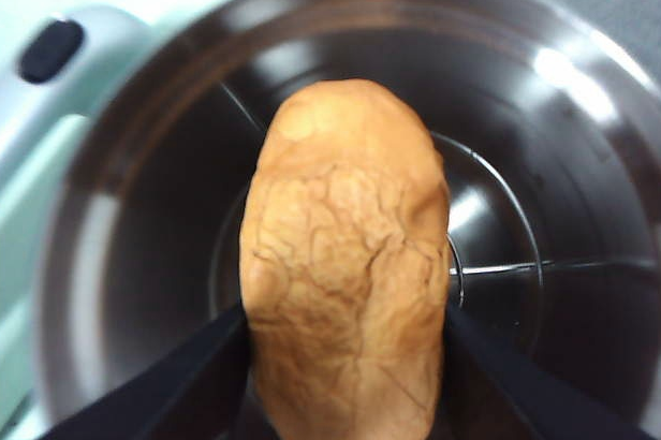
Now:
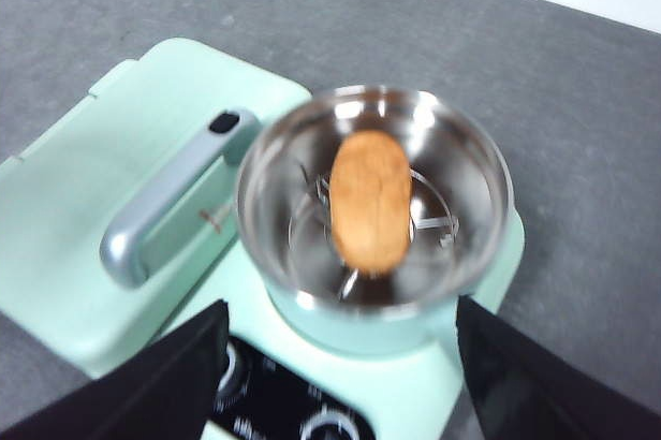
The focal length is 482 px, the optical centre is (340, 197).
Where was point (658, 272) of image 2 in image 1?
out of view
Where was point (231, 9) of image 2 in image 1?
out of view
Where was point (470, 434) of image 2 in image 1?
out of view
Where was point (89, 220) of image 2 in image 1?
out of view
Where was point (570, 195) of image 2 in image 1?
out of view
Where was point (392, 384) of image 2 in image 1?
out of view
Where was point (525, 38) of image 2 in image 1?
out of view
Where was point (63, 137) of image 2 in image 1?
out of view
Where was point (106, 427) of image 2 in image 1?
on the gripper
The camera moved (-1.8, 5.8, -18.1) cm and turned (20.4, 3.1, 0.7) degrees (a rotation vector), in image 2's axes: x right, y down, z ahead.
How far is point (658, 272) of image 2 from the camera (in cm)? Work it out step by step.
In image 1: out of view, so can't triangulate
Depth by eye ≈ 38.8 cm
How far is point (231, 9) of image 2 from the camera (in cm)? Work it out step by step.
In image 1: out of view, so can't triangulate
Depth by eye ≈ 60.3 cm
